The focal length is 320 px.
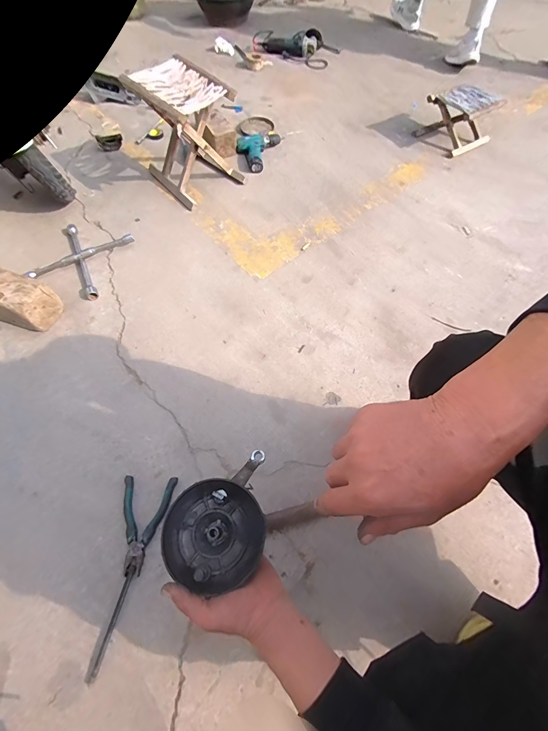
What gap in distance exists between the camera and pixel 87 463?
73.2 cm

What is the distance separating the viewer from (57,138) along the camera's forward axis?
1.35 meters

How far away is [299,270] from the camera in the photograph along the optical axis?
993 millimetres

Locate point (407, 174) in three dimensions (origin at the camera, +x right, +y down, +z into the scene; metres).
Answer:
(0.508, -0.728, 1.206)

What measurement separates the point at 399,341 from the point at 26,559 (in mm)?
996

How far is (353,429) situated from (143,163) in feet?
4.66

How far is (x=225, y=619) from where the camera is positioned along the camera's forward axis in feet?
1.13

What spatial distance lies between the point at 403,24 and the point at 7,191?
217.0 cm

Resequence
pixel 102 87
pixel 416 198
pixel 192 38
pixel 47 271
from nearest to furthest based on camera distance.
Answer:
pixel 47 271 → pixel 416 198 → pixel 102 87 → pixel 192 38

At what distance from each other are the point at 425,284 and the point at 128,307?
0.91 meters

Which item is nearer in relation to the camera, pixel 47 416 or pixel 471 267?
pixel 47 416

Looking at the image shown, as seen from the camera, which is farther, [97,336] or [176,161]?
[176,161]

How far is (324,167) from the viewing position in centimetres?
121.8

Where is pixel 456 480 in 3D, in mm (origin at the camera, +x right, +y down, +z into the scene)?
(118, 74, 203)

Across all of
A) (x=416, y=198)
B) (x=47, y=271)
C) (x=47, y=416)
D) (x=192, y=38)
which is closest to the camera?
(x=47, y=416)

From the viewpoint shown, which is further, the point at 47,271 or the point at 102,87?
the point at 102,87

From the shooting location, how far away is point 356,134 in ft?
4.33

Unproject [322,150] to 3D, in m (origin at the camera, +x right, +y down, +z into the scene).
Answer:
(0.193, -0.859, 1.262)

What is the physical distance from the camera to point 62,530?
66.1 cm

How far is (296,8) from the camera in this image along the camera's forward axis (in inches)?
72.18

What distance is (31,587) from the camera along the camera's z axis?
0.62 meters

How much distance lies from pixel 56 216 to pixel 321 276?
3.133 ft

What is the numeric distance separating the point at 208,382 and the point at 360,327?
45.6cm
